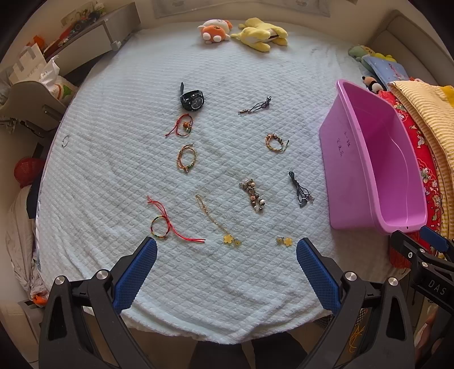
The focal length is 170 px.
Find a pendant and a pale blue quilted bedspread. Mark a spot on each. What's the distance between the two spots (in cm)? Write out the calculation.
Pendant: at (300, 191), depth: about 39.9 cm
Pale blue quilted bedspread: at (113, 176), depth: about 40.4 cm
Offset in the image plane: about 49.1 cm
Depth offset = 40.4 - 39.9 = 0.5 cm
Straight-line distance = sqrt(offset in the image plane^2 + depth offset^2) = sqrt(49.1^2 + 0.5^2) = 49.1 cm
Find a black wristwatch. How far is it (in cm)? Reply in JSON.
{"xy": [192, 100], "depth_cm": 43.0}
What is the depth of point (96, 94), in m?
0.500
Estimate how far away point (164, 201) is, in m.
0.387
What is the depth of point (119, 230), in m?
0.364
